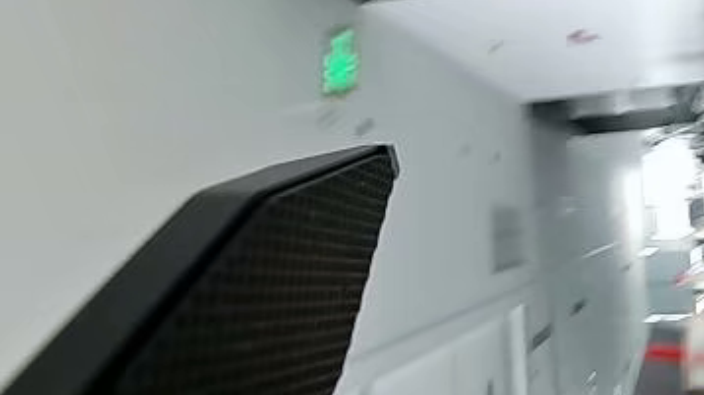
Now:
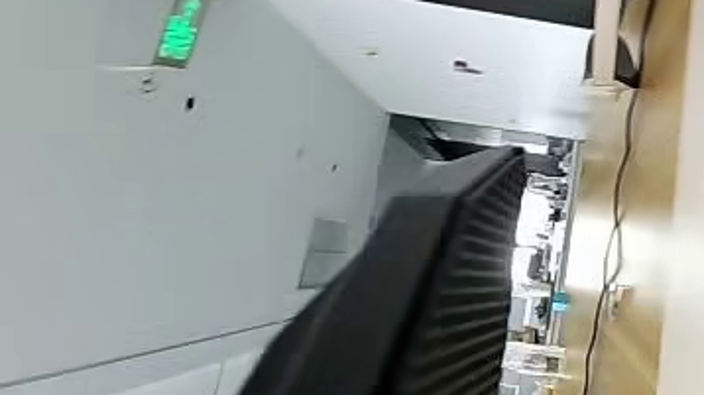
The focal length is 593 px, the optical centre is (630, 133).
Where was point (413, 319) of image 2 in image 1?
on the gripper
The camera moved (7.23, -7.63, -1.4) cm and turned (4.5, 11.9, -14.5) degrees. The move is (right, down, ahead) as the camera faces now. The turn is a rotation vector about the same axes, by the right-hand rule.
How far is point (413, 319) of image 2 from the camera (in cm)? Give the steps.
Match in image 1: it moves with the camera, so can't triangulate
Estimated depth ~ 6.3 cm
